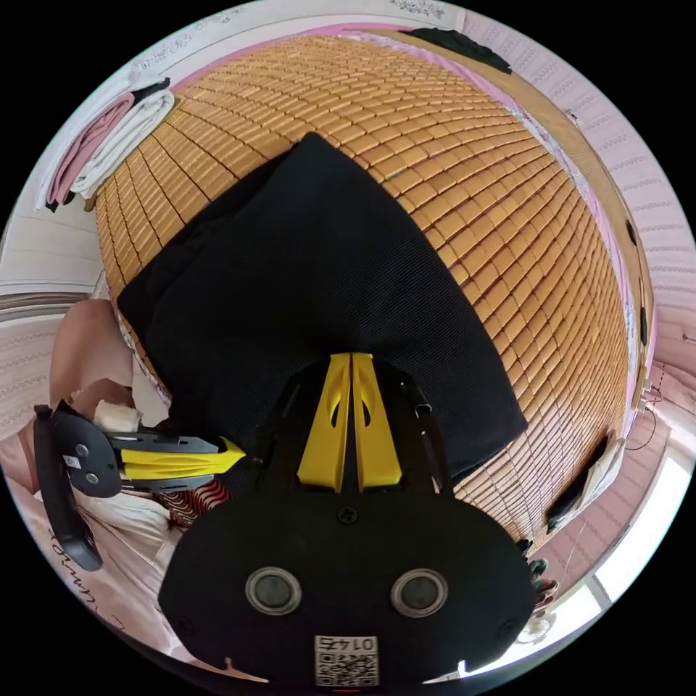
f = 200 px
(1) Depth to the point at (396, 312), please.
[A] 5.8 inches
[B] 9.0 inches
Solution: A
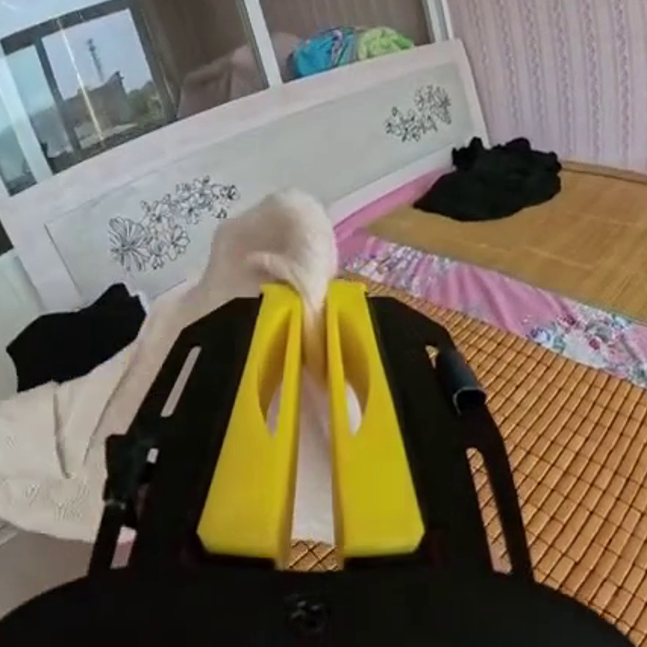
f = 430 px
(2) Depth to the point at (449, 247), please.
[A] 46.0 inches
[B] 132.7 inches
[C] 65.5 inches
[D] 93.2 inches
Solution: A
